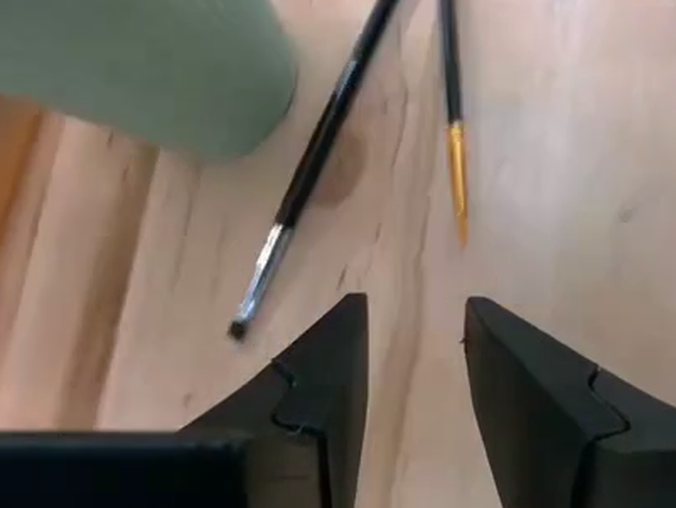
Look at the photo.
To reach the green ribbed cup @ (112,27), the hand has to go left.
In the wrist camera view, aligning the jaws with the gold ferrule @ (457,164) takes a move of two centimetres to the right and two centimetres up.
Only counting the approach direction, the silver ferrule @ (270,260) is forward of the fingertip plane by six centimetres.
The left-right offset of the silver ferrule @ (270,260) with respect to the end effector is four centimetres to the left.
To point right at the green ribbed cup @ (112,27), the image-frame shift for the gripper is up.
